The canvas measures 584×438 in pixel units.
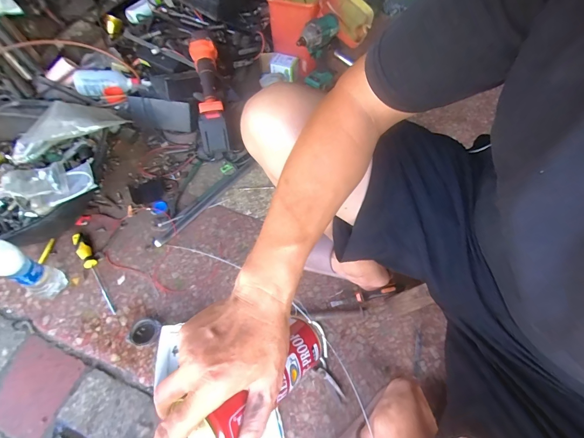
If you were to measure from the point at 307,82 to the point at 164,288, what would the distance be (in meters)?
0.71

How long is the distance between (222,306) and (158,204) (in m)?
0.63

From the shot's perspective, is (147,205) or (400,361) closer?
(400,361)

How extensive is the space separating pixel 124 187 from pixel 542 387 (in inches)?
35.99

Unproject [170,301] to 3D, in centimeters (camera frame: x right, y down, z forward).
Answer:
(-27.7, 18.7, 69.6)

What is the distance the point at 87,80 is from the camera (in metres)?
0.93

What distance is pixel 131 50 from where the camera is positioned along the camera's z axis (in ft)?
3.59

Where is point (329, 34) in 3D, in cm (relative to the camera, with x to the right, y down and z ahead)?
(10.2, -49.8, 83.0)

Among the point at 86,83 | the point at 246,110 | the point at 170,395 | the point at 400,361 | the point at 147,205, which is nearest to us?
the point at 170,395

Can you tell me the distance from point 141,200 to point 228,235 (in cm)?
26.3

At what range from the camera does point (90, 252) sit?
0.74m

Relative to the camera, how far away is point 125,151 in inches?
36.58

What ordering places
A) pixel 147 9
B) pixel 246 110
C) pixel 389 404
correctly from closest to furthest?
pixel 246 110 → pixel 389 404 → pixel 147 9

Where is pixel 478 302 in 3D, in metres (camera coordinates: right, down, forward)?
(0.214, 0.096, 0.352)

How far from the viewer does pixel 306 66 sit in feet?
3.37

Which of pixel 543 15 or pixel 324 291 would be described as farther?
pixel 324 291

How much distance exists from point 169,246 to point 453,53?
2.326ft

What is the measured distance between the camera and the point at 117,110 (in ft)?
3.12

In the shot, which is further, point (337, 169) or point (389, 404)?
point (389, 404)

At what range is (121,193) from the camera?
32.88 inches

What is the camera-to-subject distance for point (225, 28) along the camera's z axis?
1049mm

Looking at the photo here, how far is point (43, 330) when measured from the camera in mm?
674

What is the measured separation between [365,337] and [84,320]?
0.62m
